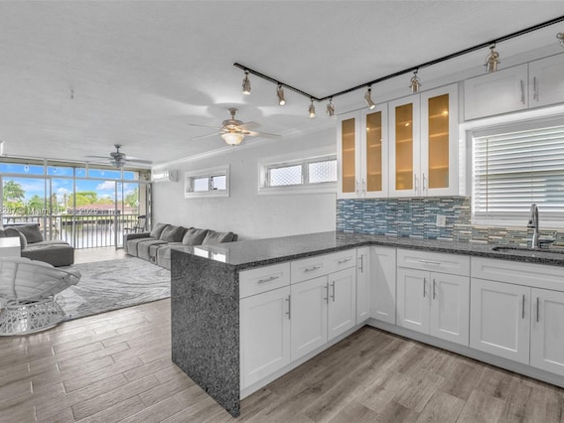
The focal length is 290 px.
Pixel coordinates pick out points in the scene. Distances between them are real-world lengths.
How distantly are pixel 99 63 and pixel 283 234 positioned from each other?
321 centimetres

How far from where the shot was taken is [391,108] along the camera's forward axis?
10.1 feet

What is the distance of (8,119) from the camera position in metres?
4.21

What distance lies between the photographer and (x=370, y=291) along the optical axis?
2.93m

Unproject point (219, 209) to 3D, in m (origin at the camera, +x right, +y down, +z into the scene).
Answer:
(-1.33, -0.05, 6.22)

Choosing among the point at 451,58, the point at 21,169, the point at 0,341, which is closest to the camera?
the point at 451,58

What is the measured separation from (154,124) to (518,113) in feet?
14.6

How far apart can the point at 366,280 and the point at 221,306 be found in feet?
5.44

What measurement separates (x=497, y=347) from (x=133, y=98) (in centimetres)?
428

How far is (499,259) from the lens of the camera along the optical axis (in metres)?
2.17

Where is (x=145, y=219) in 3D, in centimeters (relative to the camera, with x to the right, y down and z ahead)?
(-431, 27, 923)

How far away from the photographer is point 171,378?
2.16 m

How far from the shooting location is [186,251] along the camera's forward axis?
2199 millimetres

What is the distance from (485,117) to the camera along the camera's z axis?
2504 millimetres

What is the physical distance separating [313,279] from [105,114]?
3.62 meters

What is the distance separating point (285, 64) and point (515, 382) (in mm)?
3064

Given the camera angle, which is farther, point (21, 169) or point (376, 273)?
point (21, 169)

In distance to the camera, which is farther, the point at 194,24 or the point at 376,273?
the point at 376,273

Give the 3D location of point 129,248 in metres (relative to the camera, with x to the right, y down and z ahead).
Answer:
(-3.78, 0.93, 7.25)

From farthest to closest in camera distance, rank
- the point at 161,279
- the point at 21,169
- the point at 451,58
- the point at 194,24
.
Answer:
the point at 21,169 > the point at 161,279 > the point at 451,58 > the point at 194,24

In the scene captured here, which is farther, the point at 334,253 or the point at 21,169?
the point at 21,169

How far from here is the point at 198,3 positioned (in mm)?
1776

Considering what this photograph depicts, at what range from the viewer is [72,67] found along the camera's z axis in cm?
259
